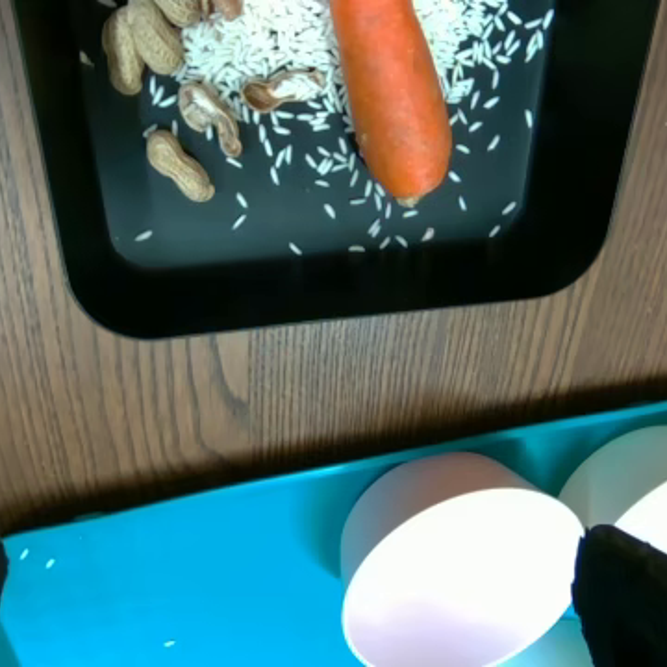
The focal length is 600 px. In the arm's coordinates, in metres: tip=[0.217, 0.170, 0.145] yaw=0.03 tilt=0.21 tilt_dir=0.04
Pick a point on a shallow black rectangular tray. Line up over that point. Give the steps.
Shallow black rectangular tray: pixel (221, 278)
Going straight down, the gripper lands at: (205, 253)
Offset right in the image ≈ 0.006 m
Offset up in the image ≈ -0.009 m
Image right, in the arm's axes = (cos(yaw), sin(yaw)) = (cos(0.03), sin(0.03)) = (1.000, 0.030)
Image up, in the arm's axes = (-sin(yaw), cos(yaw)) = (-0.030, 1.000)
Move = offset right × image right + offset up × image up = 0.006 × (1.000, 0.030) + (-0.009) × (-0.030, 1.000) = (0.006, -0.009) m
Goal = tip + move = (0.217, 0.170) + (0.006, -0.009) = (0.223, 0.161) m
Distance to move = √(0.006² + (-0.009)²) = 0.011 m
Lined up before moving (within 0.02 m)? 0.011 < 0.02, so yes
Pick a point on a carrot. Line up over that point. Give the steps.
Carrot: pixel (393, 86)
Going straight down, the gripper lands at: (205, 253)
Offset right in the image ≈ 0.060 m
Offset up in the image ≈ 0.060 m
Image right, in the arm's axes = (cos(yaw), sin(yaw)) = (cos(0.03), sin(0.03)) = (1.000, 0.030)
Image up, in the arm's axes = (-sin(yaw), cos(yaw)) = (-0.030, 1.000)
Move = offset right × image right + offset up × image up = 0.060 × (1.000, 0.030) + 0.060 × (-0.030, 1.000) = (0.058, 0.062) m
Goal = tip + move = (0.217, 0.170) + (0.058, 0.062) = (0.275, 0.232) m
Distance to move = √(0.058² + 0.062²) = 0.085 m
Lined up before moving (within 0.02 m)? 0.085 ≥ 0.02, so no
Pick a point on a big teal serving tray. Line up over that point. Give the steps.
Big teal serving tray: pixel (188, 580)
Going straight down, the gripper lands at: (205, 253)
Offset right in the image ≈ -0.018 m
Offset up in the image ≈ -0.171 m
Image right, in the arm's axes = (cos(yaw), sin(yaw)) = (cos(0.03), sin(0.03)) = (1.000, 0.030)
Image up, in the arm's axes = (-sin(yaw), cos(yaw)) = (-0.030, 1.000)
Move = offset right × image right + offset up × image up = -0.018 × (1.000, 0.030) + (-0.171) × (-0.030, 1.000) = (-0.013, -0.172) m
Goal = tip + move = (0.217, 0.170) + (-0.013, -0.172) = (0.204, -0.002) m
Distance to move = √((-0.013)² + (-0.172)²) = 0.172 m
Lined up before moving (within 0.02 m)? 0.172 ≥ 0.02, so no
